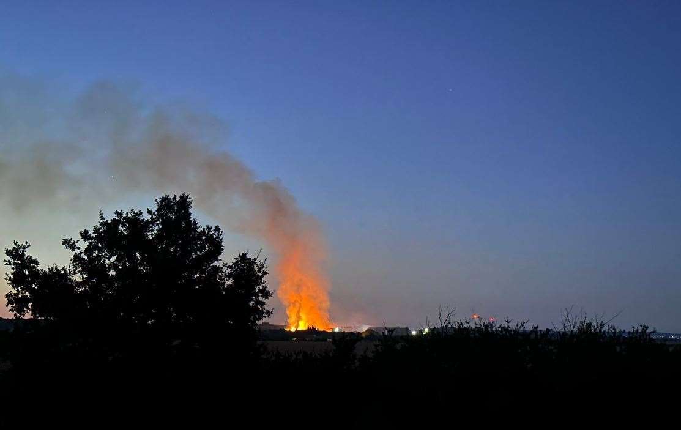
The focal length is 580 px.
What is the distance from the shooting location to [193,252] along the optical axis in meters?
16.4

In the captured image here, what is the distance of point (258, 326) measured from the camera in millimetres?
17609

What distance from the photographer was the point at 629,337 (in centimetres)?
1385

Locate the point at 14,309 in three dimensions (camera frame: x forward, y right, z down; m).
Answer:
(14.87, -8.32, 2.41)

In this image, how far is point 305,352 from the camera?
13.4 metres

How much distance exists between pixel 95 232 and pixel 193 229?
2.64 m

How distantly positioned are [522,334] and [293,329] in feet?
207

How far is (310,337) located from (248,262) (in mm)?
35252

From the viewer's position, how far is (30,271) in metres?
15.1

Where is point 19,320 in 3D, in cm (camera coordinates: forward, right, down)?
(1530, -845, 279)

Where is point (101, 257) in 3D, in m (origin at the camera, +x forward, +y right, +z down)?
(15.88, -6.53, 1.17)

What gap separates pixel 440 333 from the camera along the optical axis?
45.5 feet

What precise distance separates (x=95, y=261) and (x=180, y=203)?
278 centimetres

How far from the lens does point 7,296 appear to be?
14766mm

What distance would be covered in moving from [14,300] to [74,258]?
1744 millimetres

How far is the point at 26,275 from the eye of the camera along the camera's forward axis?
15055 millimetres

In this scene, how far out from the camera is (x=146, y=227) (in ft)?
53.6

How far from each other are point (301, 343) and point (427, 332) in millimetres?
28389
